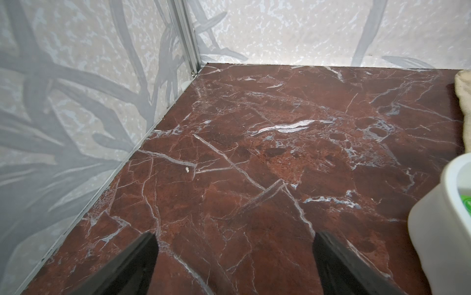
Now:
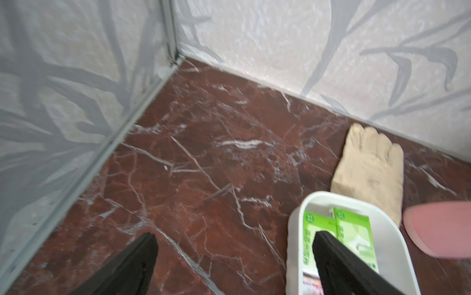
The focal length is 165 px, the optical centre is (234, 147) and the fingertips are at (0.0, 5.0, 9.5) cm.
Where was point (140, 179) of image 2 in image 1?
[156, 187]
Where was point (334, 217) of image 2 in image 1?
out of view
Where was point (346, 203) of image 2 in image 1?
out of view
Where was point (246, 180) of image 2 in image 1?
[304, 172]
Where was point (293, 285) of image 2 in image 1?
out of view
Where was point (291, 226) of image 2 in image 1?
[419, 239]
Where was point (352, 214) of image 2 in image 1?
out of view
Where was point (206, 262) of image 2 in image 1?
out of view
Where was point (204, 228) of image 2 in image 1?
[249, 253]
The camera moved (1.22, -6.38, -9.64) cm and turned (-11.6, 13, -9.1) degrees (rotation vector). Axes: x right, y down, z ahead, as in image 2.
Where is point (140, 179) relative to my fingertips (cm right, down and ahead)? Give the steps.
Same point in image 1: (156, 187)
Lens distortion: small
Without the rotation = (156, 187) rotated by (11.6, -13, 9.1) degrees = (103, 139)
Parallax in y = 139 - 179 = -40 px
Pixels from centre = 139 - 147 = -8 px
Depth = (focal length * move down - pixels from centre * move ahead) / parallax = (165 * (-6.38) - (-8) * (-9.64)) / (-40) = (-1052.7 - 77.12) / (-40) = -1129.82 / (-40) = 28.2 cm
Right of the camera ≈ -16.0 cm
Down from the camera ≈ 5.1 cm
Offset = (right, down, depth) - fingertips = (-16.0, 5.1, 28.2) - (0.0, 5.0, 9.5) = (-16.0, 0.1, 18.7) cm
Between the fingers? no
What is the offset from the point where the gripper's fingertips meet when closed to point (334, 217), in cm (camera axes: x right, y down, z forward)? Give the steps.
Same point in image 1: out of view, so can't triangulate
Depth ≈ 25.5 cm
Right of the camera ≈ 15.6 cm
Down from the camera ≈ 10.1 cm
Offset = (right, down, depth) - fingertips = (15.6, 10.1, 25.5) - (0.0, 5.0, 9.5) = (15.6, 5.1, 16.0) cm
Between the fingers? no
